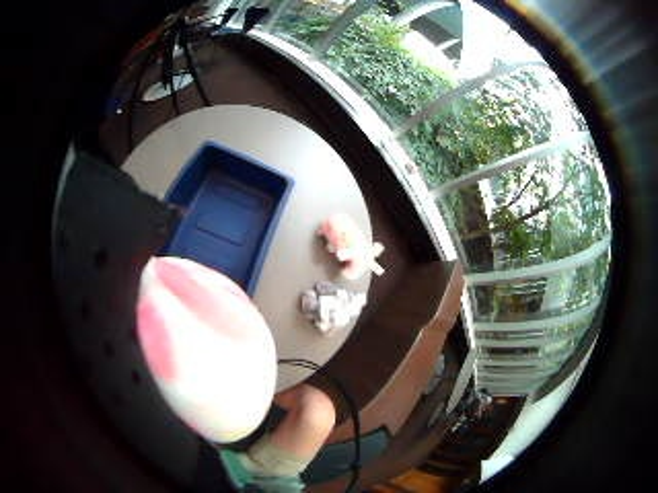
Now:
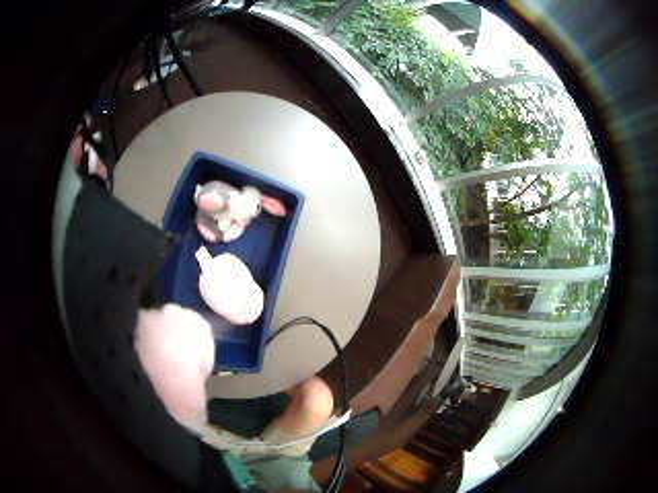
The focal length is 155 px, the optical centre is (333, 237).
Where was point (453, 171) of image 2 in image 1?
[446, 181]
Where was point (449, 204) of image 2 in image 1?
[444, 210]
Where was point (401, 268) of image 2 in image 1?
[402, 279]
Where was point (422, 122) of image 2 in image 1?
[413, 138]
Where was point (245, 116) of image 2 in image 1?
[247, 124]
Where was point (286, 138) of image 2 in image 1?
[281, 143]
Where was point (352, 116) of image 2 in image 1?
[345, 135]
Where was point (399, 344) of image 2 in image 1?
[404, 354]
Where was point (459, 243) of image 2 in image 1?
[460, 251]
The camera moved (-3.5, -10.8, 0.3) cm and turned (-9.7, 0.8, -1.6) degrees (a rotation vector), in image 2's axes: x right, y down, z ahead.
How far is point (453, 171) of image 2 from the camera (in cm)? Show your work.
In image 1: (446, 181)
Lens distortion: too large to triangulate
Estimated depth: about 110.2 cm
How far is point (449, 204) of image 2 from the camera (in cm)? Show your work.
In image 1: (444, 210)
Lens distortion: too large to triangulate
Estimated depth: about 131.5 cm
